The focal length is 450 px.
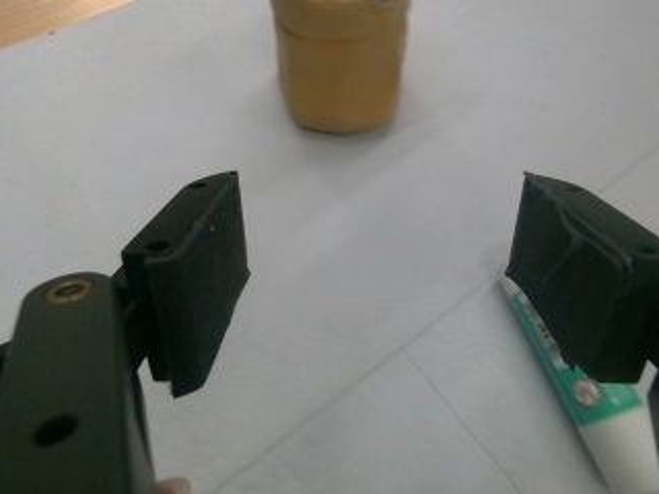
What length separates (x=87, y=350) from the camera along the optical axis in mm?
64

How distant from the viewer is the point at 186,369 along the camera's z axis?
0.09m

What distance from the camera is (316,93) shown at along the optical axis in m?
0.23

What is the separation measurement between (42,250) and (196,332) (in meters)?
0.17

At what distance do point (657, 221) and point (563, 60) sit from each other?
0.405 ft

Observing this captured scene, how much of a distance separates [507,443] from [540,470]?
0.049 feet

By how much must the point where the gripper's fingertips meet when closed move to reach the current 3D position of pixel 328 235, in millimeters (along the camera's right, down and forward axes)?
(-10, -1, 114)

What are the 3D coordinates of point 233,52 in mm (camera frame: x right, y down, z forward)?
(-61, -124, 288)

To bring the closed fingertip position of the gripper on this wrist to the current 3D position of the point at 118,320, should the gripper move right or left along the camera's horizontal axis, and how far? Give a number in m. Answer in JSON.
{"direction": "left", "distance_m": 0.043}

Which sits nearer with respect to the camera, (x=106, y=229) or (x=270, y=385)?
(x=270, y=385)

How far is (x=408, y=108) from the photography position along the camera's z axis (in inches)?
10.32

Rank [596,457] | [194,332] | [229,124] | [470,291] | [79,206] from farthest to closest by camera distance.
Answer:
[229,124] > [79,206] > [470,291] > [596,457] > [194,332]

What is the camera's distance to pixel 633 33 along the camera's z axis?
0.960 ft

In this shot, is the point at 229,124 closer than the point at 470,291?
No

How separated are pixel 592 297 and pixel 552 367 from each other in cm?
10.9

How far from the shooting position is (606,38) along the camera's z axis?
0.29 metres

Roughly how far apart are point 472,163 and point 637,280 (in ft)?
0.58

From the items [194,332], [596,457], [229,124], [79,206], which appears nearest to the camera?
[194,332]

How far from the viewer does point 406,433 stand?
17.7cm

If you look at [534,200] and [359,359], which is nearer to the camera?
[534,200]

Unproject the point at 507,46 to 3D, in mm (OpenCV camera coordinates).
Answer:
(117, -132, 287)

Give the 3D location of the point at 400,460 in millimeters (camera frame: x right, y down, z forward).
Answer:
(28, 83, 172)

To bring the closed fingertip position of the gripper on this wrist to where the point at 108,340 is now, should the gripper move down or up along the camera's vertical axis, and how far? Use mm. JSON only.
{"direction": "down", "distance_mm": 18}

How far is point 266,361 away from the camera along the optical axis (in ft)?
0.63

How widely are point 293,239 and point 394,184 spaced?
6.2cm

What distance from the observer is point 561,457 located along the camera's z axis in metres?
0.17

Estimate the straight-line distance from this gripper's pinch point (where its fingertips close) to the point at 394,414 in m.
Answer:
0.10
